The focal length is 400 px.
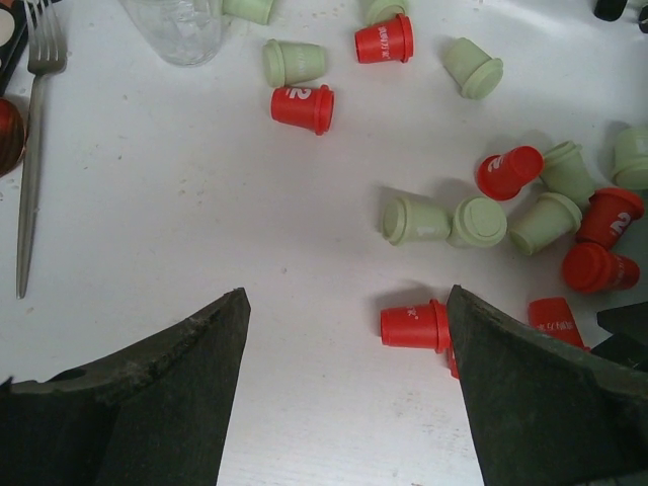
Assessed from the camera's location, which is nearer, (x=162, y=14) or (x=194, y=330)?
(x=194, y=330)

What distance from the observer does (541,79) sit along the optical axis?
338 millimetres

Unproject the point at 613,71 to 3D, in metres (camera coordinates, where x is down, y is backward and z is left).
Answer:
(-0.153, -0.346, -0.254)

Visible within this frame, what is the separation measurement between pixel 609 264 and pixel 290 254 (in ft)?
0.73

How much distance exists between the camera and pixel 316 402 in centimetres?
26.9

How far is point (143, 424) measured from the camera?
0.07 m

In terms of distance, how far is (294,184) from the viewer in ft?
0.99

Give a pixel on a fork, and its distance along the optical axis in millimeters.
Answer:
[32,152], 287 millimeters

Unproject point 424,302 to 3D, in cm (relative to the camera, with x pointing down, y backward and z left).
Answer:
(4.2, -28.9, -7.3)

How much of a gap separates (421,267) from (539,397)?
0.22 meters

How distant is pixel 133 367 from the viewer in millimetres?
80

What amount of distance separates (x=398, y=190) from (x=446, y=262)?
6.5 cm

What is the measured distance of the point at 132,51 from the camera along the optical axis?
12.35 inches

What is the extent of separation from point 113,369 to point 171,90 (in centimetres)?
28.4

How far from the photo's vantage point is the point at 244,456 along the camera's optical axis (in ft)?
0.85

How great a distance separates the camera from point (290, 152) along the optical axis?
0.31 meters

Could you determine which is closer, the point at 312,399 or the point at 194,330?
the point at 194,330

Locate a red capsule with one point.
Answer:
(414, 326)

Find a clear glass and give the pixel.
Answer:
[177,24]

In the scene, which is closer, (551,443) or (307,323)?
(551,443)
